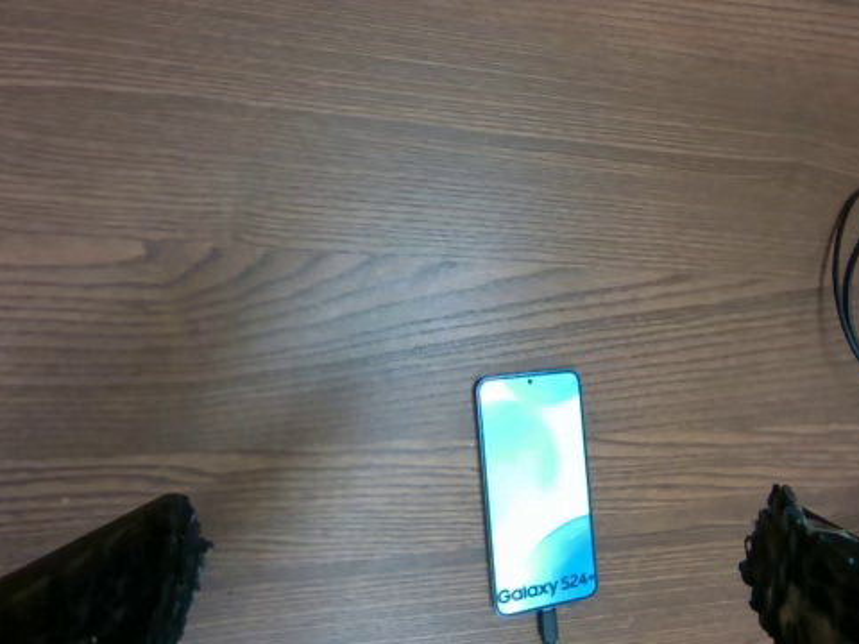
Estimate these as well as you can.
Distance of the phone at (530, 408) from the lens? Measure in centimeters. I'd say 39.6 cm.
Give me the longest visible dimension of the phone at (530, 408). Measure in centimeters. Around 15.8 cm long.
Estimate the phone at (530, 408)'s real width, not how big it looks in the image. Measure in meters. I'd say 0.073 m.
